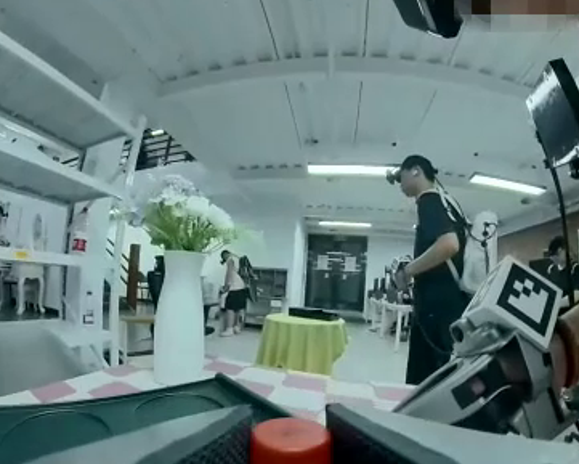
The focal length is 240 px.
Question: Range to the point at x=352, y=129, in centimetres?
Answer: 294.6 centimetres

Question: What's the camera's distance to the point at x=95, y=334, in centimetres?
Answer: 106.5 centimetres

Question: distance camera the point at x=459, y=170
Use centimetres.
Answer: 330.3 centimetres

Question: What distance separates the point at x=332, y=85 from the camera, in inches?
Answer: 91.5 inches

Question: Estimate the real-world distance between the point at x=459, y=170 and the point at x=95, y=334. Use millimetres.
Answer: 4550 millimetres

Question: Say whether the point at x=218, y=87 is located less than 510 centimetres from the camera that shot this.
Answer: Yes

